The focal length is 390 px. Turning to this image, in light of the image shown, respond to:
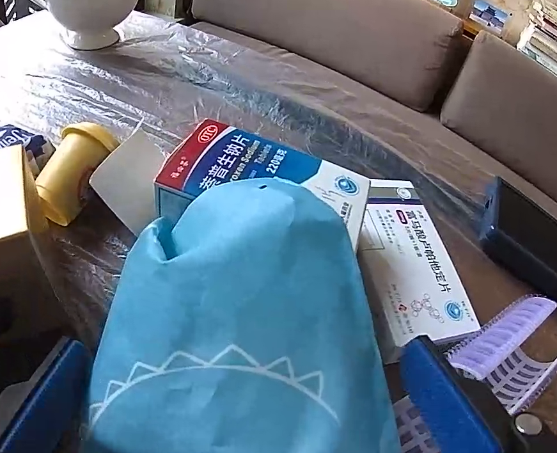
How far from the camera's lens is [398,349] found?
146 mm

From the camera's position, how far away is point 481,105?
107.7 cm

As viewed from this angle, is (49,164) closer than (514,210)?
Yes

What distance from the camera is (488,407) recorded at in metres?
0.075

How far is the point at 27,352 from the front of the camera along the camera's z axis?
0.121 metres

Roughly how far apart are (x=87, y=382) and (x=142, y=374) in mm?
28

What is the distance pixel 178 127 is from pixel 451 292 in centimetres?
17.4

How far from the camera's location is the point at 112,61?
0.860ft

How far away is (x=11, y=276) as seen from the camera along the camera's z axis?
10.1cm

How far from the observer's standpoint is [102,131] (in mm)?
163

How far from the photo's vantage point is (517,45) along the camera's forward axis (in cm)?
111.4

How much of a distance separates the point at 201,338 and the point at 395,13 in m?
1.231

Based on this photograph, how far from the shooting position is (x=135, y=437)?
7.8cm

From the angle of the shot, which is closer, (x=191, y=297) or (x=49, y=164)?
(x=191, y=297)

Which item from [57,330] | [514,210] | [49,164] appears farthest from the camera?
[514,210]

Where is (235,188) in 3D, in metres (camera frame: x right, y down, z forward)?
(-0.013, -0.012, 0.120)

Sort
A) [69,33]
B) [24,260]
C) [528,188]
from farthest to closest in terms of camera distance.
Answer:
[528,188] > [69,33] > [24,260]

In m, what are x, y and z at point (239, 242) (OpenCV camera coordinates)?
(-0.010, 0.004, 0.100)

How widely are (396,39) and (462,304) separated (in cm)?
114.0

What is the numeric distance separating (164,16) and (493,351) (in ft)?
5.185

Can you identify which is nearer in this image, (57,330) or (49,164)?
(57,330)

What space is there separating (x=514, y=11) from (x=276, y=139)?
4.628 ft

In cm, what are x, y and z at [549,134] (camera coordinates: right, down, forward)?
(85.4, -29.2, 100.5)
